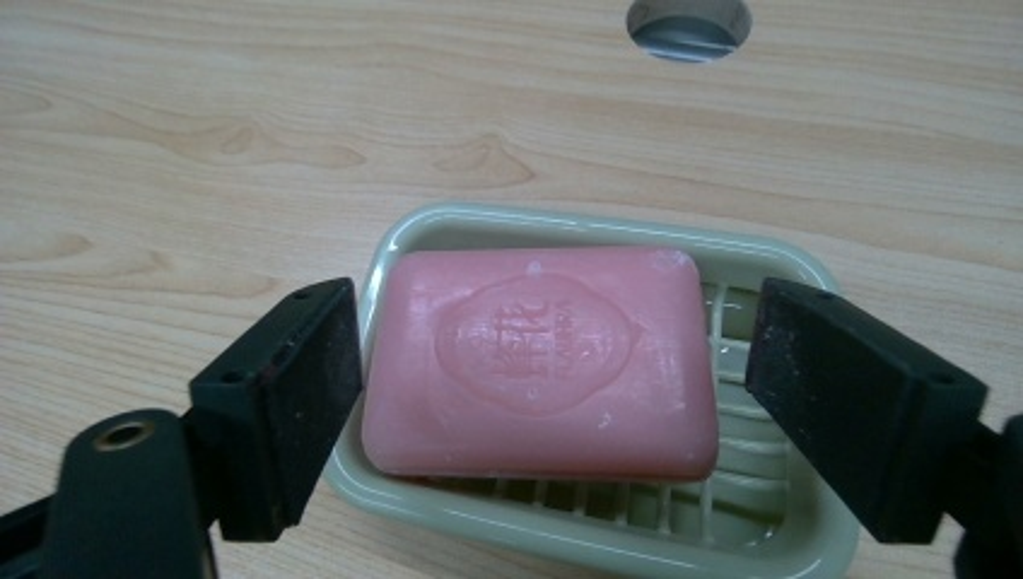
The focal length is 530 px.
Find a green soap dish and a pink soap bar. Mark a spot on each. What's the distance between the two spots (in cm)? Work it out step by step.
Green soap dish: at (751, 524), depth ~ 12.0 cm
Pink soap bar: at (541, 379), depth ~ 11.3 cm
Offset in the image plane ~ 6.0 cm
Depth offset = 12.0 - 11.3 = 0.7 cm
Total distance = sqrt(offset in the image plane**2 + depth offset**2) = sqrt(6.0**2 + 0.7**2) = 6.0 cm
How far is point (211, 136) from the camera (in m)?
0.219
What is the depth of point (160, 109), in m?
0.229
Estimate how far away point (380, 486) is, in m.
0.120
